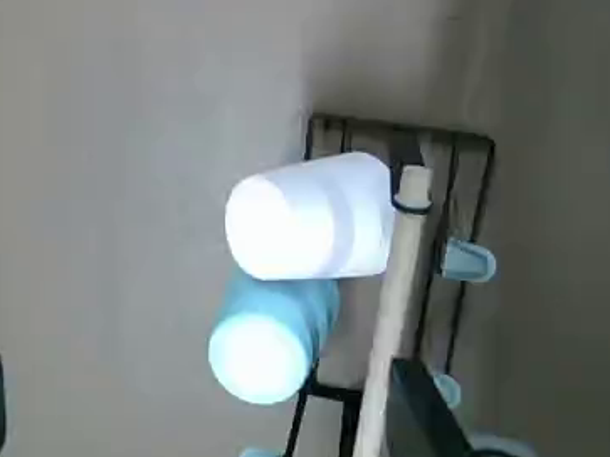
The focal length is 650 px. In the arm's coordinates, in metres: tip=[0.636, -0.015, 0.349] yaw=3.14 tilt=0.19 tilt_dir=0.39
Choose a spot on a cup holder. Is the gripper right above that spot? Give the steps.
Cup holder: pixel (390, 299)
Where the gripper would land: (292, 171)
Gap right in the image ≈ 0.054 m
Gap up in the image ≈ -0.055 m
Image right, in the arm's axes = (cos(yaw), sin(yaw)) = (cos(3.14), sin(3.14)) = (-1.000, 0.002)
Image up, in the arm's axes = (-sin(yaw), cos(yaw)) = (-0.002, -1.000)
Move = gap right × image right + gap up × image up = 0.054 × (-1.000, 0.002) + (-0.055) × (-0.002, -1.000) = (-0.054, 0.055) m
Target = tip + move = (0.636, -0.015) + (-0.054, 0.055) = (0.582, 0.040) m
Distance to move = √((-0.054)² + 0.055²) = 0.077 m
Lined up (within 0.02 m)? 0.077 ≥ 0.02, so no
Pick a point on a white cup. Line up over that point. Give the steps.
White cup: pixel (308, 215)
Where the gripper would land: (292, 171)
Gap right in the image ≈ 0.011 m
Gap up in the image ≈ -0.020 m
Image right, in the arm's axes = (cos(yaw), sin(yaw)) = (cos(3.14), sin(3.14)) = (-1.000, 0.002)
Image up, in the arm's axes = (-sin(yaw), cos(yaw)) = (-0.002, -1.000)
Move = gap right × image right + gap up × image up = 0.011 × (-1.000, 0.002) + (-0.020) × (-0.002, -1.000) = (-0.011, 0.020) m
Target = tip + move = (0.636, -0.015) + (-0.011, 0.020) = (0.625, 0.005) m
Distance to move = √((-0.011)² + 0.020²) = 0.023 m
Lined up already (within 0.02 m)? 0.023 ≥ 0.02, so no
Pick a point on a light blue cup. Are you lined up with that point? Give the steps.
Light blue cup: pixel (269, 340)
Where the gripper would land: (292, 171)
Gap right in the image ≈ -0.008 m
Gap up in the image ≈ -0.088 m
Image right, in the arm's axes = (cos(yaw), sin(yaw)) = (cos(3.14), sin(3.14)) = (-1.000, 0.002)
Image up, in the arm's axes = (-sin(yaw), cos(yaw)) = (-0.002, -1.000)
Move = gap right × image right + gap up × image up = -0.008 × (-1.000, 0.002) + (-0.088) × (-0.002, -1.000) = (0.008, 0.088) m
Target = tip + move = (0.636, -0.015) + (0.008, 0.088) = (0.644, 0.073) m
Distance to move = √(0.008² + 0.088²) = 0.088 m
Lined up (within 0.02 m)? 0.088 ≥ 0.02, so no
